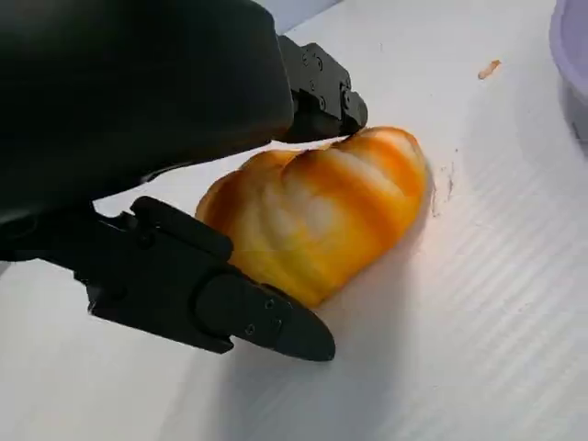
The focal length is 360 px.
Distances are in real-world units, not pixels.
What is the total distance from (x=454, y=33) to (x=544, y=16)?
0.049 metres

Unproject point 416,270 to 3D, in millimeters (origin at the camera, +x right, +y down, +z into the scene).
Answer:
(40, 16, 122)

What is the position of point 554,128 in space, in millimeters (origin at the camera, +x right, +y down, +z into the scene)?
(92, -34, 129)

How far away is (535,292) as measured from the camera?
0.097 meters

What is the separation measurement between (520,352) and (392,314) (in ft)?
0.121

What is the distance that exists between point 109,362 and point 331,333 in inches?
5.41

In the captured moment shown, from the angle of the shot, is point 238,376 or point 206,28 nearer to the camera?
point 206,28

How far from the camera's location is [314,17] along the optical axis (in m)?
0.420

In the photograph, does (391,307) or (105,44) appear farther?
(391,307)

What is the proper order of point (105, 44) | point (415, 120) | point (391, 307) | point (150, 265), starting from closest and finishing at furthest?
point (105, 44), point (150, 265), point (391, 307), point (415, 120)

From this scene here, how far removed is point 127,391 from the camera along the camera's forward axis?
0.164 metres

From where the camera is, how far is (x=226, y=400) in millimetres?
130

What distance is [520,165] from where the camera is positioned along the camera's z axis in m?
0.127

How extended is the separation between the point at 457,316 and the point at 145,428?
0.127 metres

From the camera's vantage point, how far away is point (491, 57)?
179mm

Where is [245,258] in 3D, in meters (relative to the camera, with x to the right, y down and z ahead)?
(-0.018, 0.012, 0.120)

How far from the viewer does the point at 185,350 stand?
161mm

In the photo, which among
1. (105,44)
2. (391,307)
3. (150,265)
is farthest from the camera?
(391,307)

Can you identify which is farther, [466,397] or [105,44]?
[466,397]

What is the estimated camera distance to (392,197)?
126mm

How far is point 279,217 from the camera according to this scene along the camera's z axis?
121mm

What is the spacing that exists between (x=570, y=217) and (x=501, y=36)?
0.129 meters
